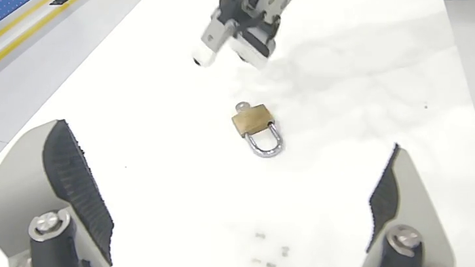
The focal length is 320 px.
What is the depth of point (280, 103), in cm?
40.5
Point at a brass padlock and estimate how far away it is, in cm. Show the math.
Pixel: (250, 121)
Edge pixels: (245, 139), (273, 117)
Size in pixels = sqrt((273 - 245)^2 + (139 - 117)^2) = 36 px
Real size: about 4.2 cm
Depth = focal length * real size / size in pixels = 320 * 4.2 / 36 = 37.3 cm
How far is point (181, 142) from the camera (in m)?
0.384
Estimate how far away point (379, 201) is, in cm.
11.2
